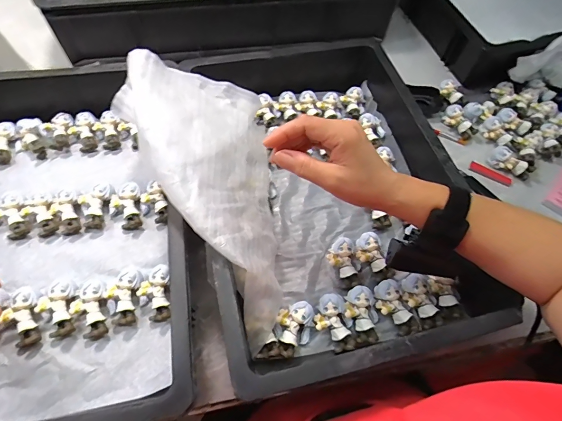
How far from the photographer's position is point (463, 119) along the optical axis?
52.3 centimetres

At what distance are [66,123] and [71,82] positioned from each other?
5.9cm

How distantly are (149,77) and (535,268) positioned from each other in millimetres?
420

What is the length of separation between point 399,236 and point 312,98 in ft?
0.841

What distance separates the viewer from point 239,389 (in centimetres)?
28.7

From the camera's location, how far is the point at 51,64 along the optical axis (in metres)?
0.594

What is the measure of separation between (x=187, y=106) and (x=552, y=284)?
16.03 inches

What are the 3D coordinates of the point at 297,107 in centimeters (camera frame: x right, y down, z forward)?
(2.6, -16.4, 54.4)

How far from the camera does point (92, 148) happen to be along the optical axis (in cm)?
49.7

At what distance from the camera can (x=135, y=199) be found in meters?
0.446

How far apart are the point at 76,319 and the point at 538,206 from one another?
0.611m

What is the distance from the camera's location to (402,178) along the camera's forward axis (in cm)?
33.0

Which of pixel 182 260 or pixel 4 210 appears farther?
pixel 4 210

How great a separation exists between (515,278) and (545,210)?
220 mm

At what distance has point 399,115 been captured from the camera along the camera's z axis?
1.577ft

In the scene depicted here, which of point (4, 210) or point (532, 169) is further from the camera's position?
point (532, 169)

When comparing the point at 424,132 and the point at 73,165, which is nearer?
the point at 424,132

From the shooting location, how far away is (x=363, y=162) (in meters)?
0.308

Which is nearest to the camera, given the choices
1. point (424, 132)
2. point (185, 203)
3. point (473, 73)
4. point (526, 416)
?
point (526, 416)

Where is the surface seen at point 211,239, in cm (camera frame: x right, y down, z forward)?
(-6.9, 2.8, 33.6)

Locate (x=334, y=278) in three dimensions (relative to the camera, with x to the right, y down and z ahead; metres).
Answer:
(0.067, 0.085, 0.428)

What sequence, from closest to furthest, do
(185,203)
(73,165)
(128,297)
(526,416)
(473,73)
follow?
1. (526,416)
2. (185,203)
3. (128,297)
4. (73,165)
5. (473,73)

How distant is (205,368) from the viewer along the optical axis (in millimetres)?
375
